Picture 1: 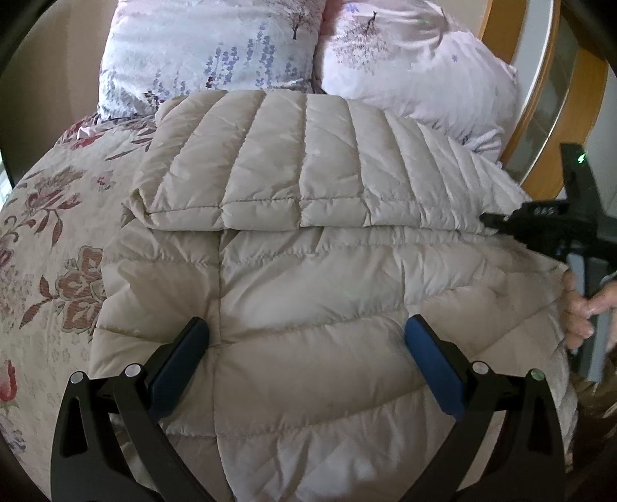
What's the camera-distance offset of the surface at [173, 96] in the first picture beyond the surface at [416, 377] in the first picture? 17.2cm
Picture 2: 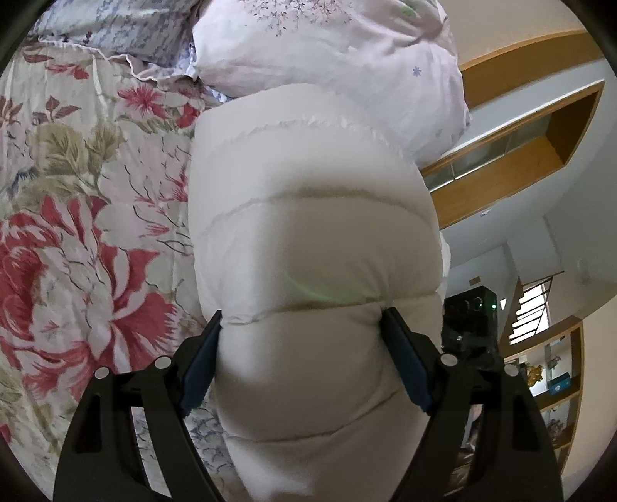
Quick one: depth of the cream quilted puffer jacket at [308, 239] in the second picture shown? 10.4cm
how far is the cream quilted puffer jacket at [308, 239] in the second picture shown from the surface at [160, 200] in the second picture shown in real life 9.5cm
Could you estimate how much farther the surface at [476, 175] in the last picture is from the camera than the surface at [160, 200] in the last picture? 123.8cm
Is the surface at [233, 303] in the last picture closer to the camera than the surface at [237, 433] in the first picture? no
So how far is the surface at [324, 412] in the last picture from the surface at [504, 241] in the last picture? 318.1cm
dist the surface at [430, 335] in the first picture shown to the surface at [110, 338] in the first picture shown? 14.0cm
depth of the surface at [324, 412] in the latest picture 8.1cm
